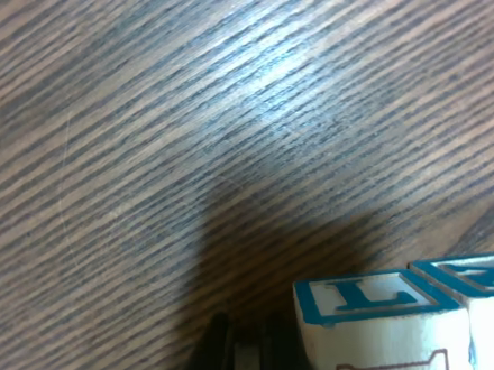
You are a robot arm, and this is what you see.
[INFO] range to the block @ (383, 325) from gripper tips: 4 cm.
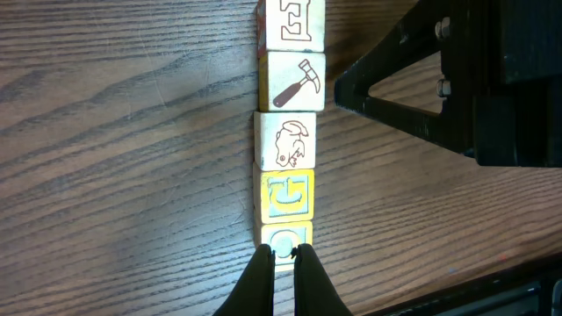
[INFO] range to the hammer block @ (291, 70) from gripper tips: 9 cm.
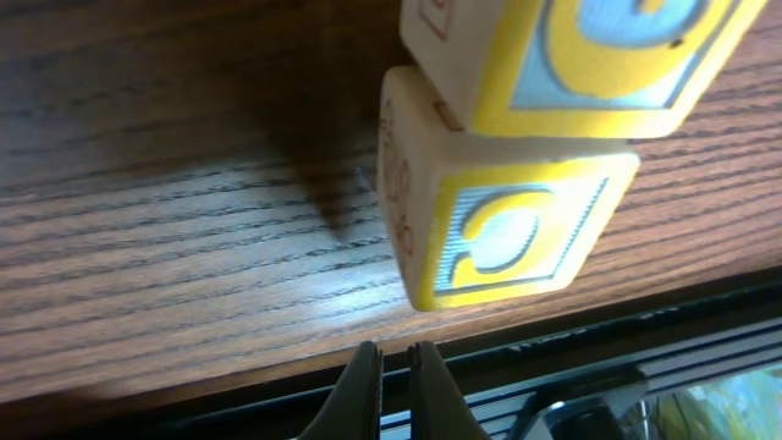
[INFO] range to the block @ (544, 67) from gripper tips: 8 cm.
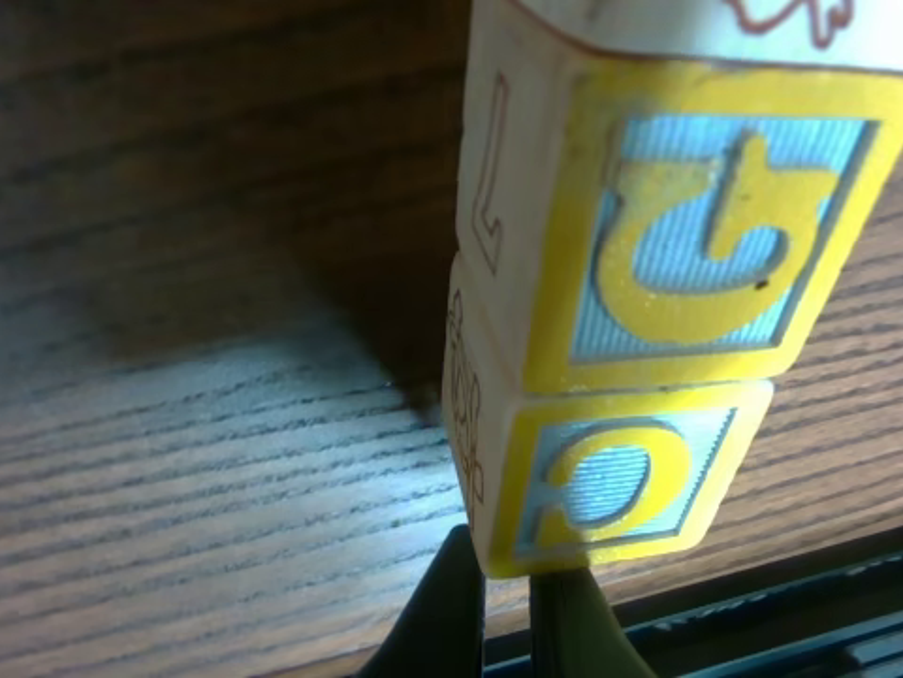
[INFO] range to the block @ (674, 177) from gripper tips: 7 cm.
